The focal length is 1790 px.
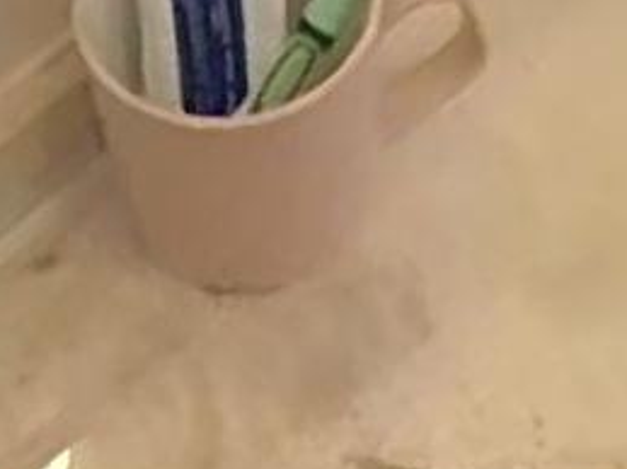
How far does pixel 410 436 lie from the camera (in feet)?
1.78

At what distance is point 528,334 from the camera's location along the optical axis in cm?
56.2

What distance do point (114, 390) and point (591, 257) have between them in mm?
159

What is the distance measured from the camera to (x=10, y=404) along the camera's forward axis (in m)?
0.55

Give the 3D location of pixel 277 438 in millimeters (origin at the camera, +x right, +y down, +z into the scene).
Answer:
(-11, 62, 542)

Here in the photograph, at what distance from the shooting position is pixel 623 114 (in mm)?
599

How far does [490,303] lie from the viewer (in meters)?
0.57

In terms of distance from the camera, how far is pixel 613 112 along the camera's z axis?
59.9cm

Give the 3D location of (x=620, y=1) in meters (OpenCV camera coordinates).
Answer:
(0.105, -0.080, 0.614)

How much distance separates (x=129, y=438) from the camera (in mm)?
543

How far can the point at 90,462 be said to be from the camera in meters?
0.54

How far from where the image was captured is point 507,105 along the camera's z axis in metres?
0.60

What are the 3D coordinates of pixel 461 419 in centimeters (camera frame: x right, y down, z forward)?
(4.5, 5.6, 54.6)

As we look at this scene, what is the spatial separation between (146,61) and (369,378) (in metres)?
0.12

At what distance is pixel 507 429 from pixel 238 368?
8.4cm
